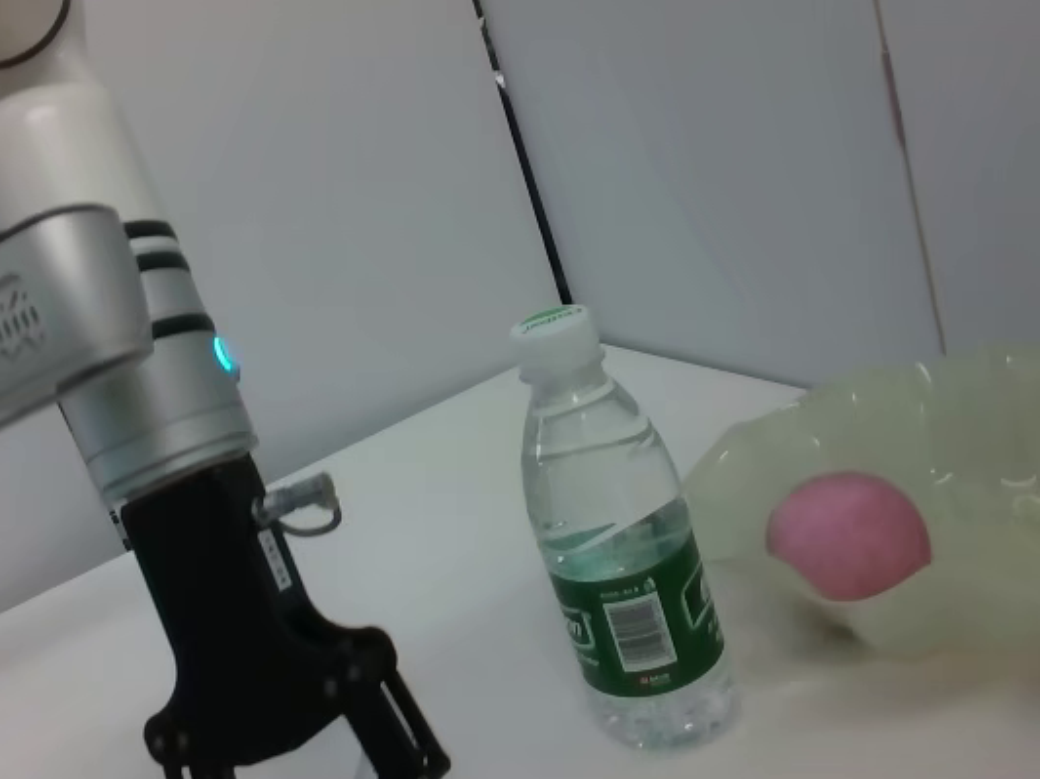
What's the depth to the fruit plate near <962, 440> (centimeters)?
57.9
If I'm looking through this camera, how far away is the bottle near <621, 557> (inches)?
17.5
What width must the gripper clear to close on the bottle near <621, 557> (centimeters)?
5.8
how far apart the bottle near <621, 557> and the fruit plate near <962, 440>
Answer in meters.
0.235
